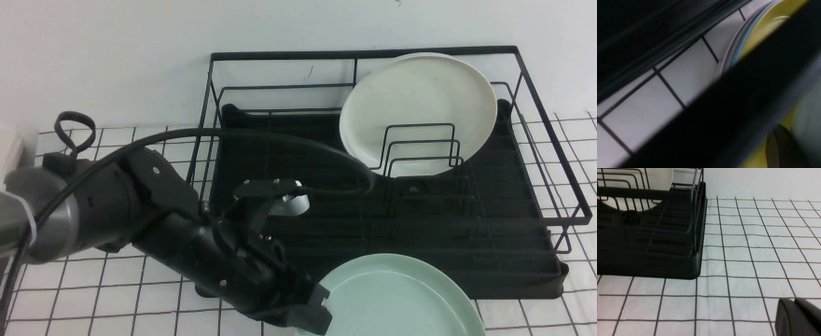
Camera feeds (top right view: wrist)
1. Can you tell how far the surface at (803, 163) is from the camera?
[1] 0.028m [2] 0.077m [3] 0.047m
[2]
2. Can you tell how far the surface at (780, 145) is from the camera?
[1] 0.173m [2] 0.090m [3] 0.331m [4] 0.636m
[2]
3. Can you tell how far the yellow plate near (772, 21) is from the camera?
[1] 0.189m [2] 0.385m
[1]
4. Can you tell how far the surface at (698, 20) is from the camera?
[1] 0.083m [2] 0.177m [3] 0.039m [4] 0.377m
[2]
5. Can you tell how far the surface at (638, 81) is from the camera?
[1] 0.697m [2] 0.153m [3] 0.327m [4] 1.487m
[2]
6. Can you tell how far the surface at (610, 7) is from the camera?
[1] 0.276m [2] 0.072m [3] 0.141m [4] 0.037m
[3]
